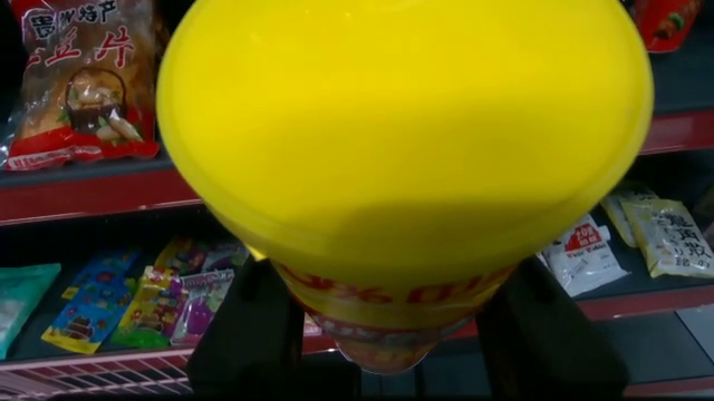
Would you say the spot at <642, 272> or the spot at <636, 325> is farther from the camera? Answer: the spot at <636, 325>
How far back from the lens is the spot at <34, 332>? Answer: 76.5 centimeters
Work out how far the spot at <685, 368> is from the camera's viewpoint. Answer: 97.0 centimeters
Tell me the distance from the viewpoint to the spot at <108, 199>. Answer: 38.8 centimeters
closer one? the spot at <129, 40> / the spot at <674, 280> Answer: the spot at <129, 40>
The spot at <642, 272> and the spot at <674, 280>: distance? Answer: 5.5 centimeters
